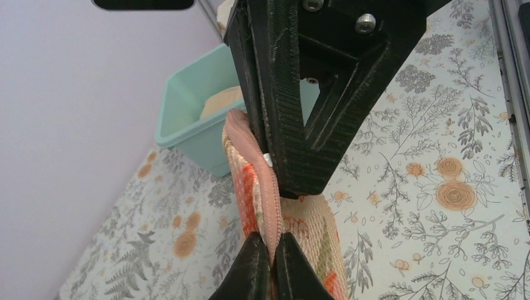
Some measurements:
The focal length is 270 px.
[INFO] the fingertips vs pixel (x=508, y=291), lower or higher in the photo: higher
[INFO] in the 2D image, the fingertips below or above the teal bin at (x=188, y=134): below
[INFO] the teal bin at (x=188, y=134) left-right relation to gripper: left
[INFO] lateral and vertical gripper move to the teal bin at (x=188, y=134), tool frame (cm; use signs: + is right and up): (-11.9, -7.5)
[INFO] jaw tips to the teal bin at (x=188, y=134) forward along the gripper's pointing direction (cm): 29.4
